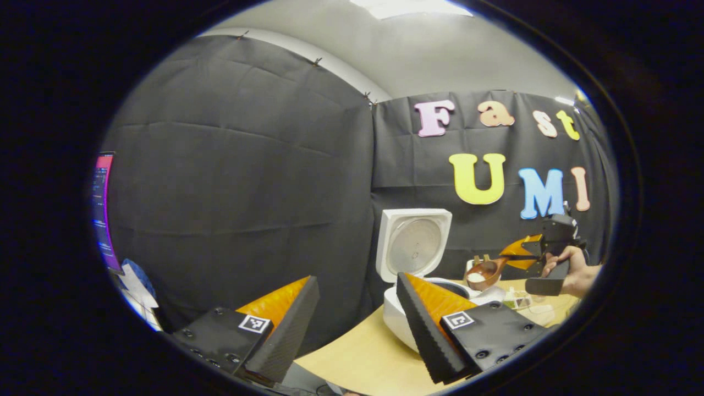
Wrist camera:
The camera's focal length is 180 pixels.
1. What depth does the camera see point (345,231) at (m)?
0.974 meters
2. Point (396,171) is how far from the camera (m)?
1.119 meters
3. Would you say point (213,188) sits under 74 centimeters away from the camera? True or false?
true
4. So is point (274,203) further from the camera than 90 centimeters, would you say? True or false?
false
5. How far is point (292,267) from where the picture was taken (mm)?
700 millimeters
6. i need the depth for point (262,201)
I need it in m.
0.613 meters
